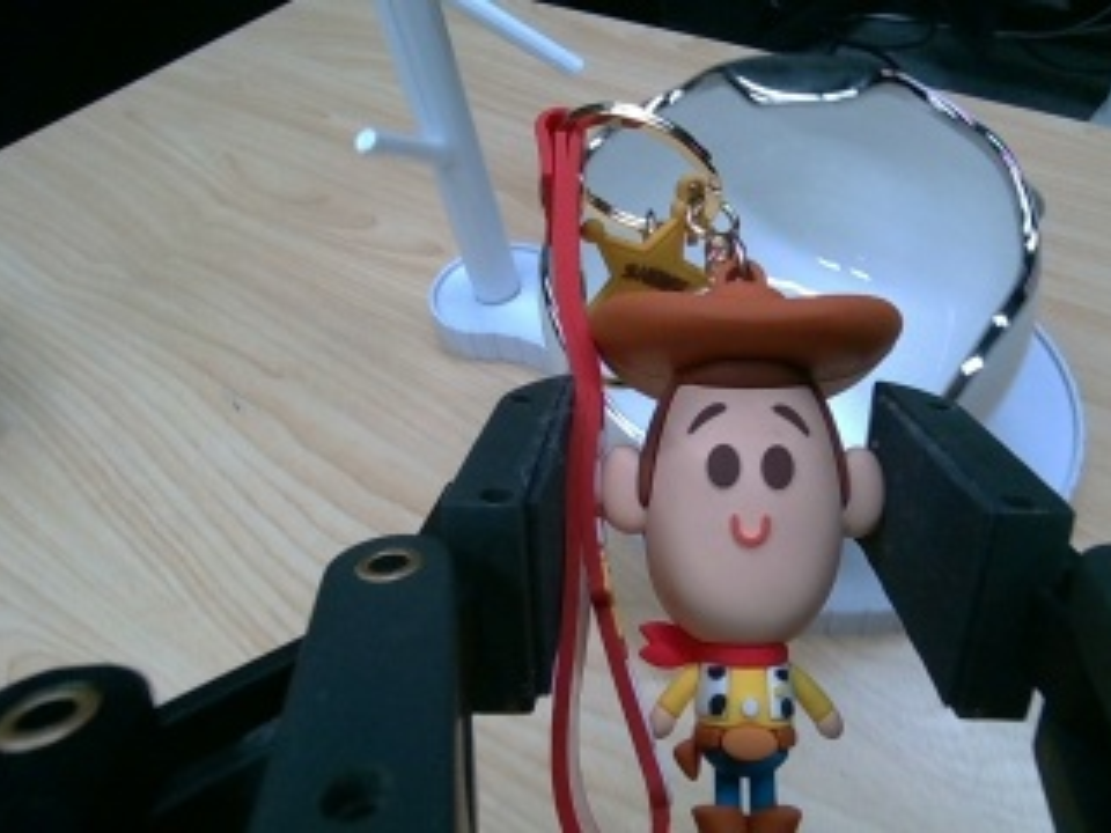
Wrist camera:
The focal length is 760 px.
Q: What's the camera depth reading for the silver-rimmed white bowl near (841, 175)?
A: 24.4 cm
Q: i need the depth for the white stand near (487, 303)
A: 31.4 cm
